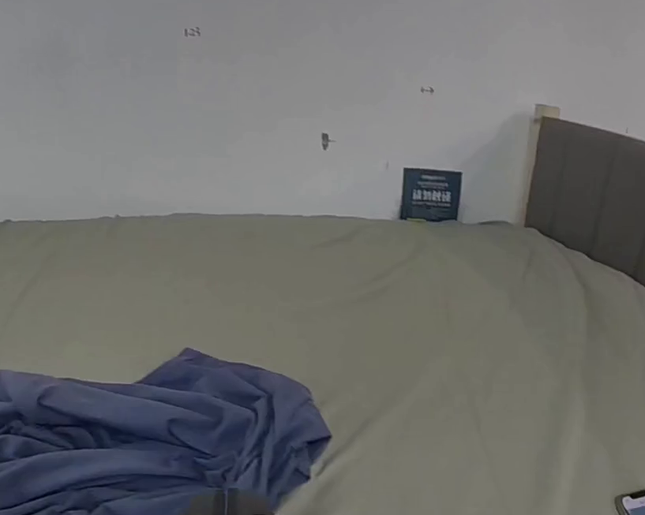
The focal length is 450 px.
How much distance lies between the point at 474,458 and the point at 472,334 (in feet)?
0.773

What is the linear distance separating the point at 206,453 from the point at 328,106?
3.180 ft

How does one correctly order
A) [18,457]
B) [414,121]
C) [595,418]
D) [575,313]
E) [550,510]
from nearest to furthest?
[18,457] → [550,510] → [595,418] → [575,313] → [414,121]

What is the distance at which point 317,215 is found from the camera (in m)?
1.135

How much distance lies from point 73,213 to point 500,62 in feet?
4.148

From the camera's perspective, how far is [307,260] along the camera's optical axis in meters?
0.825

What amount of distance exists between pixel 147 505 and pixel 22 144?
1130 millimetres

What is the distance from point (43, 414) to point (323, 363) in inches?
12.52

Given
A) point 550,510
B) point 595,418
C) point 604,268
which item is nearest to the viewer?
point 550,510

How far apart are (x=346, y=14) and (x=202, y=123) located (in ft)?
1.533

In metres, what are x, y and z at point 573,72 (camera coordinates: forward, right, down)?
(1.170, 0.770, -0.558)

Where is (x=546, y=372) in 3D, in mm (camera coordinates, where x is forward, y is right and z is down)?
(540, 301, 140)

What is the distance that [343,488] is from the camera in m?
0.357

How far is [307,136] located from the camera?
1.154 m

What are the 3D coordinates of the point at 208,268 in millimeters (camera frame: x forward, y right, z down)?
(765, -197, 18)

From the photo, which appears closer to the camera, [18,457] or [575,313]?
[18,457]

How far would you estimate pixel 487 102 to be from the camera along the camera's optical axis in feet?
3.877

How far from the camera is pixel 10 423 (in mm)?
334

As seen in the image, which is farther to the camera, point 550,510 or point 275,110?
point 275,110

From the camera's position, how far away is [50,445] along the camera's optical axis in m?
0.326

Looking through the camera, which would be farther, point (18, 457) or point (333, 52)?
point (333, 52)

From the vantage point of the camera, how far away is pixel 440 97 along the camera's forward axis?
3.820ft

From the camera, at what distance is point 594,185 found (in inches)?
35.65
